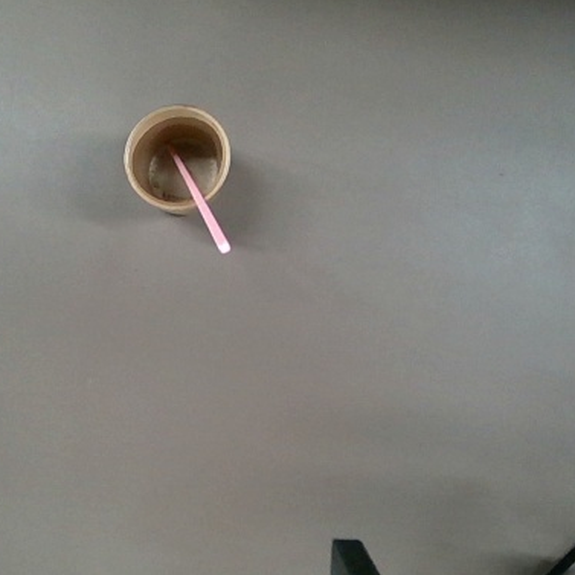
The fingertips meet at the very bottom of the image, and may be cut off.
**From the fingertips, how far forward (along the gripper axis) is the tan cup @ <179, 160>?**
39.1 centimeters

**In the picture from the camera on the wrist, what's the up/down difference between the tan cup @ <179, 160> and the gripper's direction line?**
17.4 centimeters up

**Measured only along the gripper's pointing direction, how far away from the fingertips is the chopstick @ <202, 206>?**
31.7 centimeters

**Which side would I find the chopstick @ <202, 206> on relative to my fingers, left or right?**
Right

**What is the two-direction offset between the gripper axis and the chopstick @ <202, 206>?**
1.4 centimeters right, 12.6 centimeters up

